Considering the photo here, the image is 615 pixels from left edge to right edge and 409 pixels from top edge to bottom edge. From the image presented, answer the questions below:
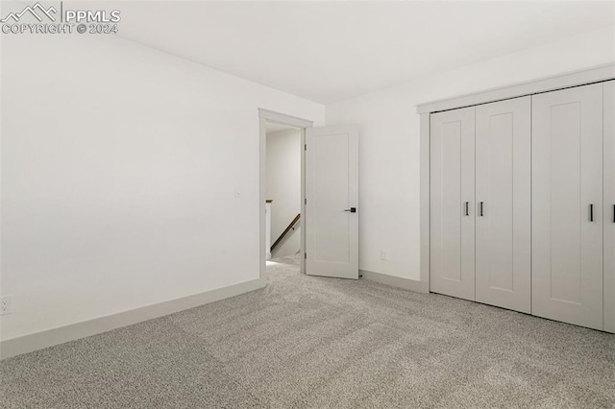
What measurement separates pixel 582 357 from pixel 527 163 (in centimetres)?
163

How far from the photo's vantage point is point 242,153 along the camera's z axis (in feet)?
11.6

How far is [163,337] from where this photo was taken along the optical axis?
2.44 metres

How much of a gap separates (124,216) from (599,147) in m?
3.96

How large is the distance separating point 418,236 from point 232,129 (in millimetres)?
2466

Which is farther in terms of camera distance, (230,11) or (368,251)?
(368,251)

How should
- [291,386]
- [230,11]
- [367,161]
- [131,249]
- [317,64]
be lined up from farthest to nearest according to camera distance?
[367,161], [317,64], [131,249], [230,11], [291,386]

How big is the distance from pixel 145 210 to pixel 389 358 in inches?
91.4

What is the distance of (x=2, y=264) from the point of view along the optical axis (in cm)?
211

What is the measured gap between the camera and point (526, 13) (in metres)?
2.29

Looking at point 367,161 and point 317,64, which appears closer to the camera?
point 317,64

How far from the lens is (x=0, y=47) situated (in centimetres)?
210

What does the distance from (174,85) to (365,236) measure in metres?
2.85

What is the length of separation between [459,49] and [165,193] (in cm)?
302

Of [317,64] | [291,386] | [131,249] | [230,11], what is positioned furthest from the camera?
[317,64]

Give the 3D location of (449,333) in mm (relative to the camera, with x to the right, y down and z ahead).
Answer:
(1135, 1035, 2506)

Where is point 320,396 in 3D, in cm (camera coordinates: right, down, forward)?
(7, 105, 171)

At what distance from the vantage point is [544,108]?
2801 mm

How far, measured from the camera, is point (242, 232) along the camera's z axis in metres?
3.57

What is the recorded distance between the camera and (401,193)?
3.82 m

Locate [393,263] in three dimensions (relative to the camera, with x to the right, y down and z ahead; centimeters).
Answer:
(108, 74, 391)

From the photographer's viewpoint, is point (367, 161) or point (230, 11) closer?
point (230, 11)

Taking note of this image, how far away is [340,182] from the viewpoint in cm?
421
